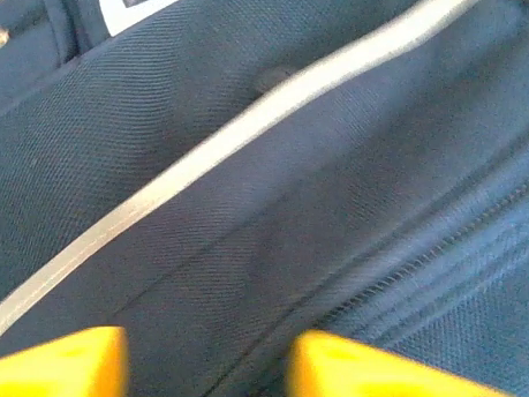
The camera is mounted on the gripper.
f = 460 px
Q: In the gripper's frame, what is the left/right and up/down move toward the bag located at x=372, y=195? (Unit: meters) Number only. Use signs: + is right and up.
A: [+0.034, +0.029]
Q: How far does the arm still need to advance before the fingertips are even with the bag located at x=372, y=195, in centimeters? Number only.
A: 1.4
